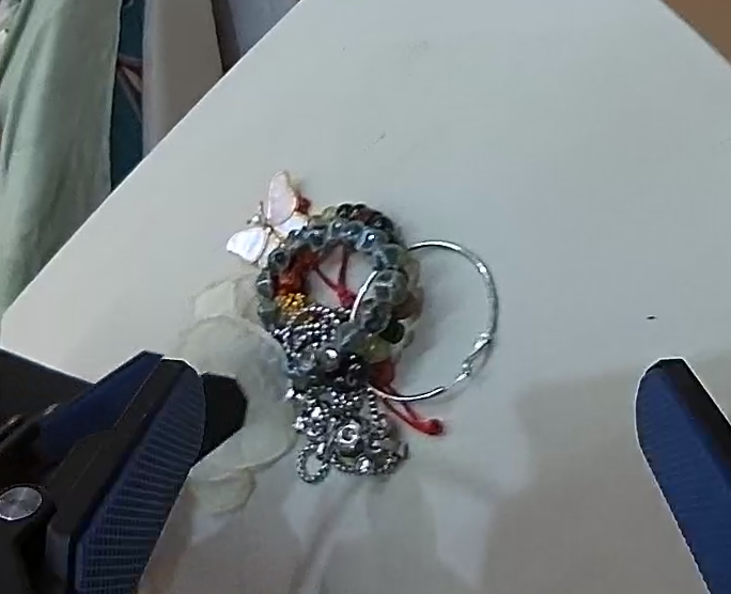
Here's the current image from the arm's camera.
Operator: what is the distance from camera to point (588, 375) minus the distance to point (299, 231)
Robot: Approximately -0.080 metres.
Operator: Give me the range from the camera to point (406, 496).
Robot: Approximately 0.183 metres.
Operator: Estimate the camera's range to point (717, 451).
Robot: Approximately 0.084 metres.
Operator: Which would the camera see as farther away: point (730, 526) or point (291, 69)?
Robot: Point (291, 69).
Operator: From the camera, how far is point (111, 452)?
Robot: Approximately 0.090 metres.
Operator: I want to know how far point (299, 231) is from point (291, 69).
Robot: Approximately 0.099 metres.
